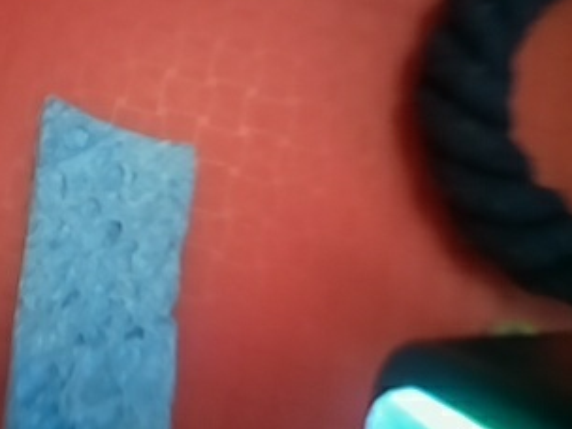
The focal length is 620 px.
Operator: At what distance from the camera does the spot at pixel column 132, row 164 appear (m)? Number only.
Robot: 0.102
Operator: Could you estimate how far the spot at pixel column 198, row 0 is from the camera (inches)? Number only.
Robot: 4.8
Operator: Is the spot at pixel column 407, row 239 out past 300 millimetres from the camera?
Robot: no
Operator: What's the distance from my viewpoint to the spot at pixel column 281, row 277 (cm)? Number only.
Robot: 12.2
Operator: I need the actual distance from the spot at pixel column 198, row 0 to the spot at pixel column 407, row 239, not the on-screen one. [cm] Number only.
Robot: 6.3
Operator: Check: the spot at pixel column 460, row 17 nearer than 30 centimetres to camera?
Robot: yes
